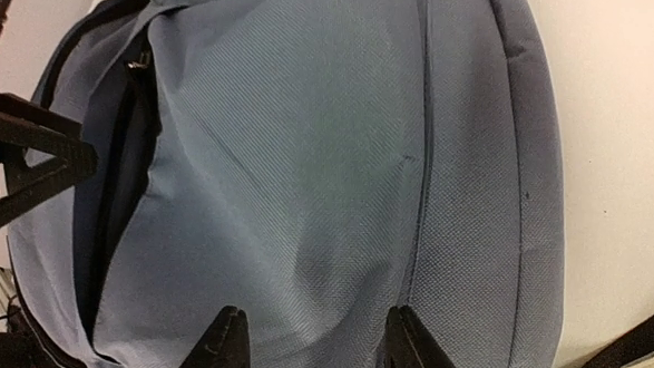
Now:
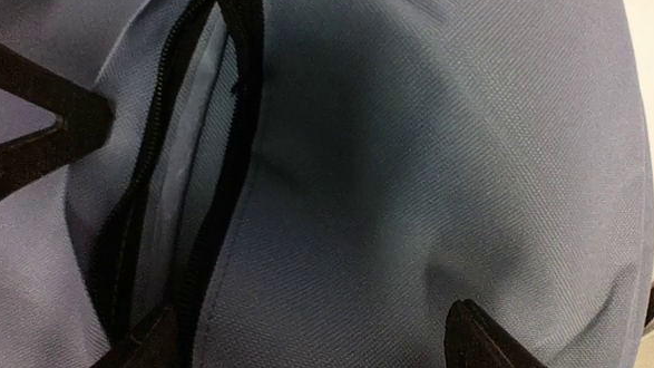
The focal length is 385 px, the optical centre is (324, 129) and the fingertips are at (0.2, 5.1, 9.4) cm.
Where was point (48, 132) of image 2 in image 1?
[60, 167]
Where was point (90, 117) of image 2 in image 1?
[81, 158]
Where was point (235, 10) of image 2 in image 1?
[143, 89]
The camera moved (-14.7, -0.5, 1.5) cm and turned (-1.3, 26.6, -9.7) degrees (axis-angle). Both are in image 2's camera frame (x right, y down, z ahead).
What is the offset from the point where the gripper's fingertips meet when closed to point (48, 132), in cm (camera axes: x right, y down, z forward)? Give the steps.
Match in image 1: (60, 167)
Lens distortion: too large to triangulate
Estimated depth ≈ 8.9 cm
Right of the camera ≈ -7.8 cm
Down from the camera ≈ 0.1 cm
From the fingertips = (right, down, depth) − fingertips = (-7.8, 0.1, 8.9) − (0.2, 5.1, 9.4) = (-8.0, -5.0, -0.5) cm
If I closed now, would that point be between the fingertips? no
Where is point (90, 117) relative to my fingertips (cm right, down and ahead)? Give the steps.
Match in image 1: (81, 158)
Lens distortion: too large to triangulate
Estimated depth ≈ 10.1 cm
Right of the camera ≈ -7.0 cm
Down from the camera ≈ -0.3 cm
From the fingertips = (right, down, depth) − fingertips = (-7.0, -0.3, 10.1) − (0.2, 5.1, 9.4) = (-7.2, -5.4, 0.7) cm
If I closed now, would that point be between the fingertips? no
